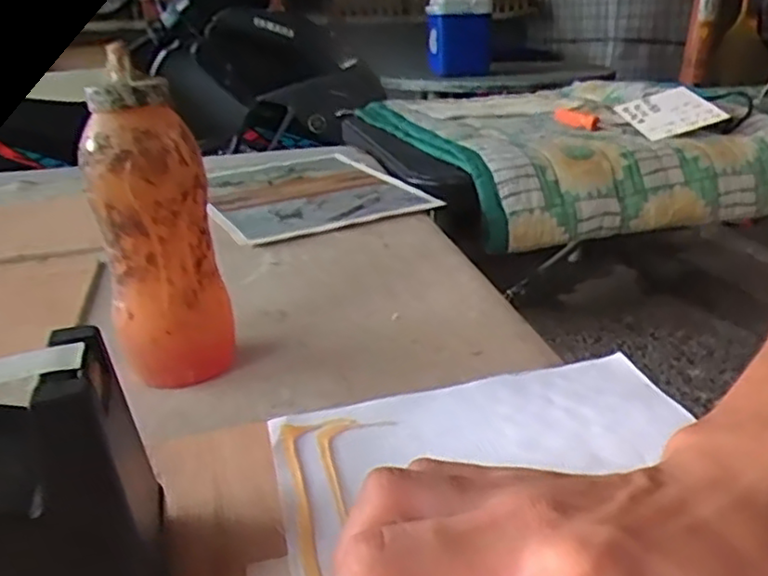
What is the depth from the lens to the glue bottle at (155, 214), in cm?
37.5
